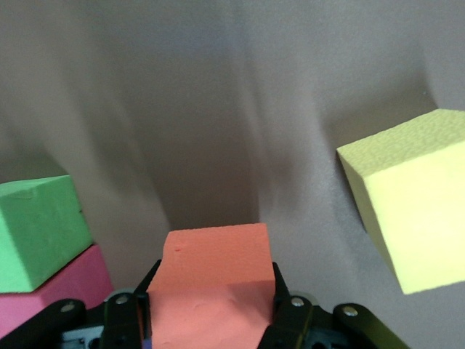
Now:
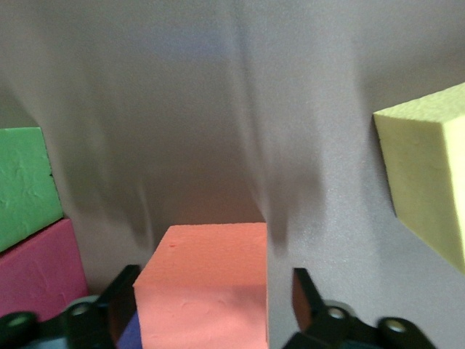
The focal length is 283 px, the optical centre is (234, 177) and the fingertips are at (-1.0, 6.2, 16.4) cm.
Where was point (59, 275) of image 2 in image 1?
[94, 292]
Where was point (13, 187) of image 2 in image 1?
[53, 226]
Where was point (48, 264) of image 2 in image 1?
[84, 283]
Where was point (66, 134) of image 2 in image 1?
[91, 176]
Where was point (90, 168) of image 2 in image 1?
[112, 201]
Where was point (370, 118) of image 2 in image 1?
[335, 152]
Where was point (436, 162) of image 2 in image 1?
[368, 202]
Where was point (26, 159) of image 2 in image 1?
[61, 203]
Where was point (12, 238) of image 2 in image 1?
[55, 267]
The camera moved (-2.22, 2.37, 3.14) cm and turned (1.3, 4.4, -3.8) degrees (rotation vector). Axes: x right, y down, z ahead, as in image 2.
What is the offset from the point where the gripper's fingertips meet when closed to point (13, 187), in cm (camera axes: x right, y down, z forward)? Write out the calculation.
Match in image 1: (53, 226)
Lens distortion: small
Corrected for the turn = (53, 226) rotated by (-1.3, -4.4, 3.8) degrees = (17, 222)
Shift in y = 222 − 187 = 35 px
Pixels from centre = 222 − 177 = 45 px
Depth = (focal length × move down − pixels from centre × move ahead) / shift = (283 × 2.37 − 45 × 3.14) / 35 = (670.71 − 141.3) / 35 = 529.41 / 35 = 15.1 cm
Right of the camera ≈ -12.0 cm
Down from the camera ≈ 0.5 cm
Offset = (right, down, depth) − fingertips = (-12.0, 0.5, 15.1) − (-1.0, 6.2, 16.4) = (-11.0, -5.7, -1.3) cm
Between the fingers? no
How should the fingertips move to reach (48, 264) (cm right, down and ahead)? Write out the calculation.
Match in image 1: (84, 283)
Lens distortion: small
Corrected for the turn = (84, 283) rotated by (-1.3, -4.4, 3.8) degrees = (46, 284)
Shift in y = 284 − 264 = 20 px
Pixels from centre = 284 − 177 = 107 px
Depth = (focal length × move down − pixels from centre × move ahead) / shift = (283 × 2.37 − 107 × 3.14) / 20 = (670.71 − 335.98) / 20 = 334.73 / 20 = 16.7 cm
Right of the camera ≈ -11.1 cm
Down from the camera ≈ 5.2 cm
Offset = (right, down, depth) − fingertips = (-11.1, 5.2, 16.7) − (-1.0, 6.2, 16.4) = (-10.1, -1.0, 0.3) cm
Between the fingers? no
